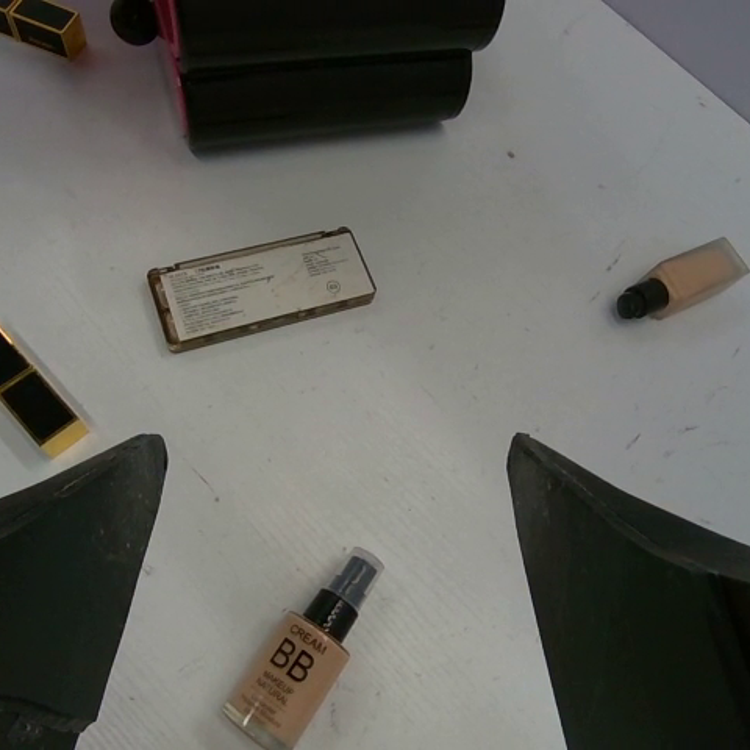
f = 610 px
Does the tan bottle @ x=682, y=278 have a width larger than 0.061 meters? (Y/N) N
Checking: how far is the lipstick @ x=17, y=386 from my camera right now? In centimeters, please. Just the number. 30
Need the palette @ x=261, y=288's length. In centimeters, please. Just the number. 13
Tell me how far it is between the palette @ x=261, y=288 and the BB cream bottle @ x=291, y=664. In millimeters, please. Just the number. 206
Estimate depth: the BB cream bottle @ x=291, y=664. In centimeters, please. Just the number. 27
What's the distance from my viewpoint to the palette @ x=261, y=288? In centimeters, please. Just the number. 36
